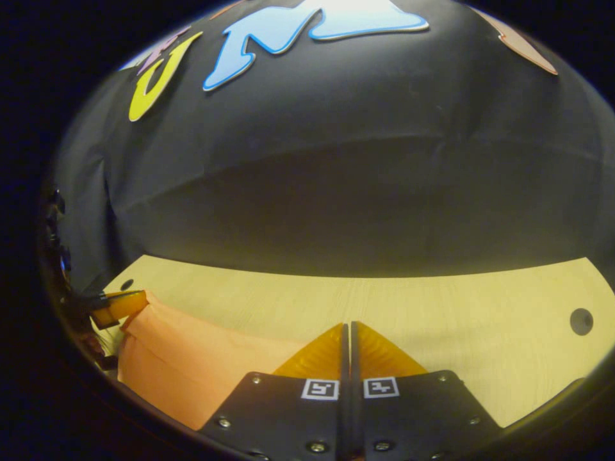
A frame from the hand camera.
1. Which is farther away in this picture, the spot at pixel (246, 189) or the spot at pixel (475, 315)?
The spot at pixel (246, 189).
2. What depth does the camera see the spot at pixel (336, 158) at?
20.6 centimeters.
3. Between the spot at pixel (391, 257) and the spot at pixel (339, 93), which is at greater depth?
The spot at pixel (391, 257).
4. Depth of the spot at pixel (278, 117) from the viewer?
20.8 centimeters.
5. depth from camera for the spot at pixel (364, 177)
20.5 centimeters.
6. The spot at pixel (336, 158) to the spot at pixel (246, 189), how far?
13.0 centimeters.
